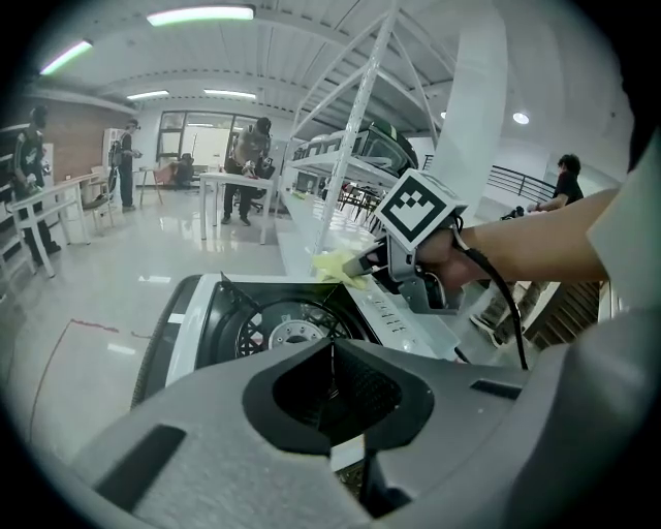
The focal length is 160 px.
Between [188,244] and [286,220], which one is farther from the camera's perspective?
[286,220]

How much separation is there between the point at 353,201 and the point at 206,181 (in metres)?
3.419

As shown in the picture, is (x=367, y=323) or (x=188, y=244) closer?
(x=367, y=323)

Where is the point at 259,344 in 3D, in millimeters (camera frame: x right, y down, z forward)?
(-75, 90, 147)

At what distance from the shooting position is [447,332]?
1.052ft

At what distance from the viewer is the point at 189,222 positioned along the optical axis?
71.40 inches

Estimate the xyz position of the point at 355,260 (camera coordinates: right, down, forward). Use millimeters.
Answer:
(39, -1, 233)

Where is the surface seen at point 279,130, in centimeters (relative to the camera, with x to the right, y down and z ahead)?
(-149.0, -388.1, 370.2)

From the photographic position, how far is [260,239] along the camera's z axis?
183.7 cm

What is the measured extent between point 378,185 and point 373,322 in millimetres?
1237

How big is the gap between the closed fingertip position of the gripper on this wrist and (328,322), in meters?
0.097

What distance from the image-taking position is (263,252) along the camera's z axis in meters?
1.712

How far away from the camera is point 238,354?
12.8 cm

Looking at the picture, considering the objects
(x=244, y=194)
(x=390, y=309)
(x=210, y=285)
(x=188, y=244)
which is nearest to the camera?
(x=210, y=285)

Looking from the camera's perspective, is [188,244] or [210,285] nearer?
[210,285]

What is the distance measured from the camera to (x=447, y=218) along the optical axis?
5.16 inches

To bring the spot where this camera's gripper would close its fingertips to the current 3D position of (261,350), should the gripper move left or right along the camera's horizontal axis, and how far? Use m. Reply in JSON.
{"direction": "left", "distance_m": 0.079}

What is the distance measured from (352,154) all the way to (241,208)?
2239 millimetres

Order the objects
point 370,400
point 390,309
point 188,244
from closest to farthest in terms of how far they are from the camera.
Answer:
point 370,400 → point 390,309 → point 188,244

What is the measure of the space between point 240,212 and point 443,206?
2757 millimetres

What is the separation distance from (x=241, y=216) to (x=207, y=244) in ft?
3.099

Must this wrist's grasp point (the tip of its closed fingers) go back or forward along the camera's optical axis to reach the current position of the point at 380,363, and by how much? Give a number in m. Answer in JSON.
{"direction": "back", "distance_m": 0.040}

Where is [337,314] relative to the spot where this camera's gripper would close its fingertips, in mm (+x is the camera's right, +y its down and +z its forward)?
(3, 24, 108)

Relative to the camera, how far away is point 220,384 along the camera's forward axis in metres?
0.046

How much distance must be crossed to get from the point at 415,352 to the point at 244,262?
5.257 feet

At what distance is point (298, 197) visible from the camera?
1.782 metres

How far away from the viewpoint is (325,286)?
26.8 centimetres
